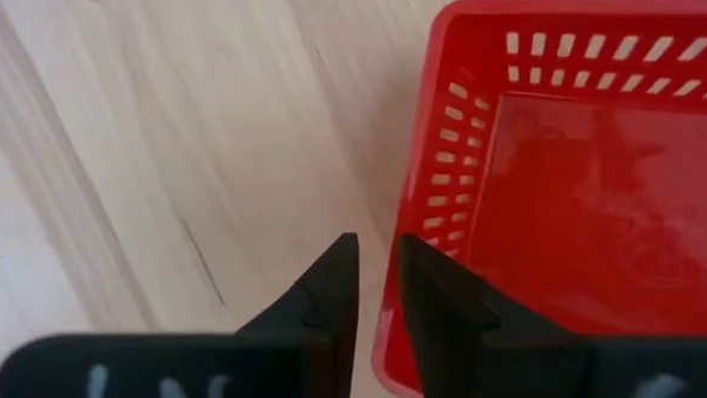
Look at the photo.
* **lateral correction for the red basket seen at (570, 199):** right
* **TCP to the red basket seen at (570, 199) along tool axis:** 0.039 m
